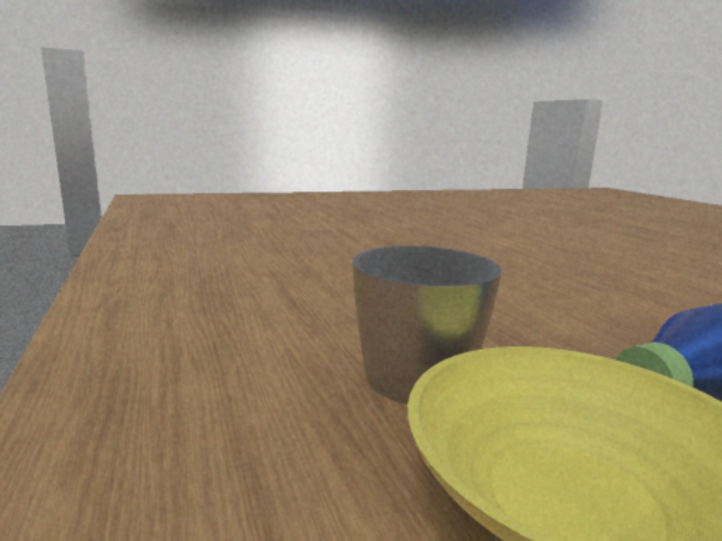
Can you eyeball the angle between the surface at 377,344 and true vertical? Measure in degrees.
9 degrees.

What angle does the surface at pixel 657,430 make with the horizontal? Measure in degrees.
43 degrees.

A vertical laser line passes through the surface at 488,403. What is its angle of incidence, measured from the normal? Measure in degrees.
42 degrees.

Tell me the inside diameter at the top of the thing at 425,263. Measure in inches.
3 in.

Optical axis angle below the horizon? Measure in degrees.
17 degrees.

